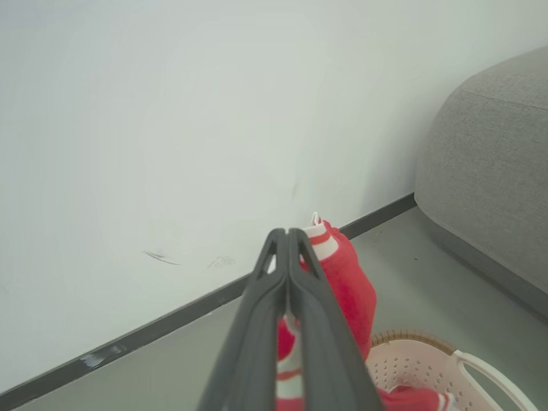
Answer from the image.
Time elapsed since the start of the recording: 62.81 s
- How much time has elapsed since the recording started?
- 62.81 seconds have elapsed since the recording started.
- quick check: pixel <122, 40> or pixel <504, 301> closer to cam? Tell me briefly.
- Should be pixel <122, 40>.
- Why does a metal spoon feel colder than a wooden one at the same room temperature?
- Metal conducts heat away from your hand faster than wood does.
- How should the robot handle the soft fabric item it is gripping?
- Keep a firm grip on it and lift it slowly so that it doesn't slip or snag.
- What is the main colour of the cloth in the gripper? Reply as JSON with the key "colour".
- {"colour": "red"}
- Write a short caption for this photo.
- Gripper holding fabric near a basket
